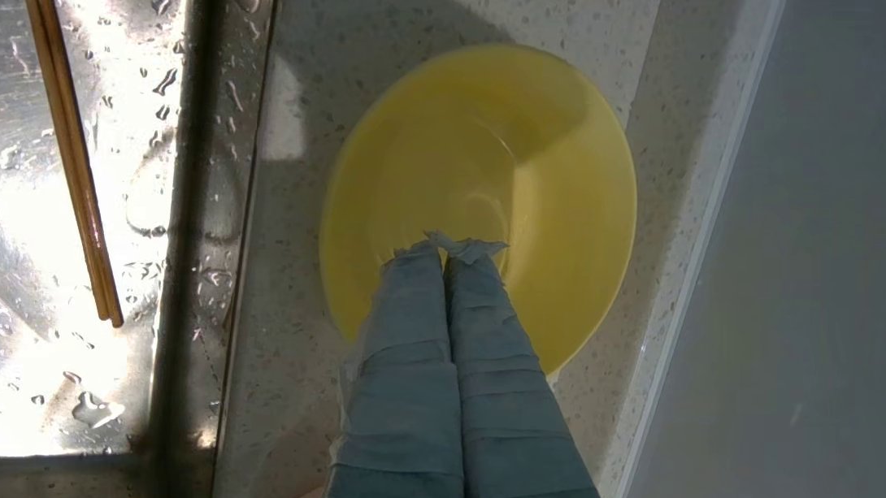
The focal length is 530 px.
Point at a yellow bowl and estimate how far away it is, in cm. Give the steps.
Pixel: (486, 157)
Edges: (332, 175), (634, 226)
Size in pixels = sqrt((634 - 332)**2 + (226 - 175)**2) = 306 px
Actual size ~ 11.1 cm
Distance from the camera = focal length * actual size / size in pixels = 530 * 11.1 / 306 = 19.2 cm
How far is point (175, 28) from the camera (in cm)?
34.5
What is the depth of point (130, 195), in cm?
36.2
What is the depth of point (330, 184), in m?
0.188
